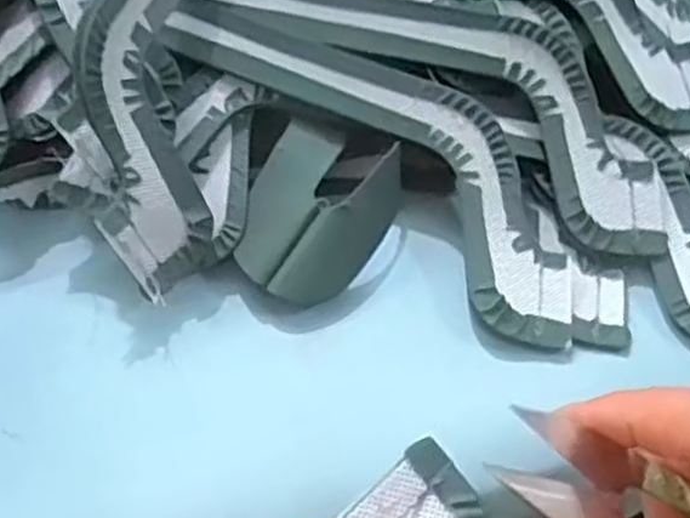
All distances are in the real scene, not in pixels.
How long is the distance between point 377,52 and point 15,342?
0.182 metres

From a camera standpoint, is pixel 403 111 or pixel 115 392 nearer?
pixel 115 392

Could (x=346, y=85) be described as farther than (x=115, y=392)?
Yes

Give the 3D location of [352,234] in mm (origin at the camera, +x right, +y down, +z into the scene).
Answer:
(3, -9, 318)

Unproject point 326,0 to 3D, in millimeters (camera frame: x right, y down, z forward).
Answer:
(-7, -105, 340)

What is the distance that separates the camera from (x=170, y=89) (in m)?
0.317

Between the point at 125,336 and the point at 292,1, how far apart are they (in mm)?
150

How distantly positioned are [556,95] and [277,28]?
0.115 meters

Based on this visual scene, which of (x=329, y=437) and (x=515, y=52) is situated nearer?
(x=329, y=437)

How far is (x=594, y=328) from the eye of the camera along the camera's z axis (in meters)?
0.314

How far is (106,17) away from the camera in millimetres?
293

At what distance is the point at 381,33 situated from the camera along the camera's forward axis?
33.9cm

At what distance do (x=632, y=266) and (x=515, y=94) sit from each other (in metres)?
0.083

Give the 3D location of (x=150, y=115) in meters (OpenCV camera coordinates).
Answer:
(-0.071, -0.052, 0.305)

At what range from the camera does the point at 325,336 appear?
0.313 m

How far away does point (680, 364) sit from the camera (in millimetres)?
310

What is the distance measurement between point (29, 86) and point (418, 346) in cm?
18.1

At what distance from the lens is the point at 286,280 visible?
1.025 feet

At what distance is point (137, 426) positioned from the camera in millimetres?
296

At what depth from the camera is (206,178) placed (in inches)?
12.85

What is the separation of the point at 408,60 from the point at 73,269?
15.8 cm
